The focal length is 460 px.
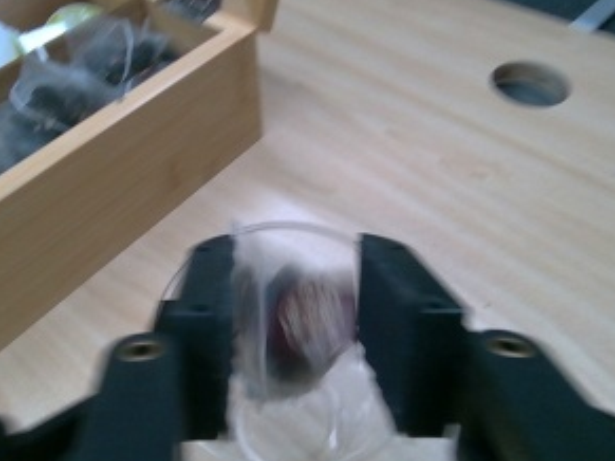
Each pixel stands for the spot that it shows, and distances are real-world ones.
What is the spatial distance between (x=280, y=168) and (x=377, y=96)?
0.091 meters

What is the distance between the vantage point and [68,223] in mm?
200

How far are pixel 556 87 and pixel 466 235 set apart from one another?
0.479 ft

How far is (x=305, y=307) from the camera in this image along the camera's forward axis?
0.361ft

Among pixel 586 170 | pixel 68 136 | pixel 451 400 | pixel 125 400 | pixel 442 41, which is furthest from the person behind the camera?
pixel 442 41

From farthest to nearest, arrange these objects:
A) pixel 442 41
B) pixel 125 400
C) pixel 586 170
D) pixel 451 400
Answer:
pixel 442 41 > pixel 586 170 > pixel 451 400 > pixel 125 400

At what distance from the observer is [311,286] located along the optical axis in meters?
0.113

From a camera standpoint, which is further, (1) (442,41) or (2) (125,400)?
(1) (442,41)

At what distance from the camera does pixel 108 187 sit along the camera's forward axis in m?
0.209

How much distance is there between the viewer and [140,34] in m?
0.241

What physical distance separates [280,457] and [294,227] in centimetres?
11.7

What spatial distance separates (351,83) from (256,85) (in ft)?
0.294

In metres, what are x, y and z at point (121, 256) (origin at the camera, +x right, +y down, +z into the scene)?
(-0.101, 0.014, 0.239)

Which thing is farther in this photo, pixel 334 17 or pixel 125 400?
pixel 334 17

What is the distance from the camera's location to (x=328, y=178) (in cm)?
27.6

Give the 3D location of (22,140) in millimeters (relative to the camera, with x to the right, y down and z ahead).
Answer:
(-128, -41, 194)

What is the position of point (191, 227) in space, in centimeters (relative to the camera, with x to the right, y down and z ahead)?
(-6.5, -0.2, 25.2)

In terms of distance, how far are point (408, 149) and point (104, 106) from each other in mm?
177

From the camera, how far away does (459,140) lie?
29.6 centimetres

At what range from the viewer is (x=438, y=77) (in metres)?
0.331

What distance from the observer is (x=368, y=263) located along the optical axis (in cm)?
9.7

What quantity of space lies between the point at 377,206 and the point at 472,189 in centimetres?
5.6

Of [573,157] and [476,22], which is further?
[476,22]
